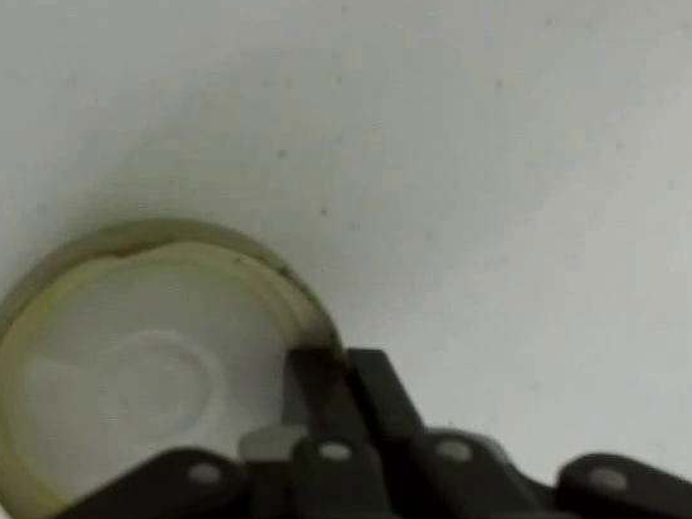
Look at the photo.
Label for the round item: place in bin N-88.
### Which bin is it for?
Bin N-88.

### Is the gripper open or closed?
Closed, or nearly so.

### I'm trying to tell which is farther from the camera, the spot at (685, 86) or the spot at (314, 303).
the spot at (685, 86)

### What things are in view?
A black gripper, a round translucent yellowish object and a white surface.

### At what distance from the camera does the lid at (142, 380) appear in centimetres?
16.6 centimetres

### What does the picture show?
A black robot gripper is at the edge of a round, pale yellowish, translucent lid or container on a speckled white surface.

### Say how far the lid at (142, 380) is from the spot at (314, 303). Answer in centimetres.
3.4 centimetres

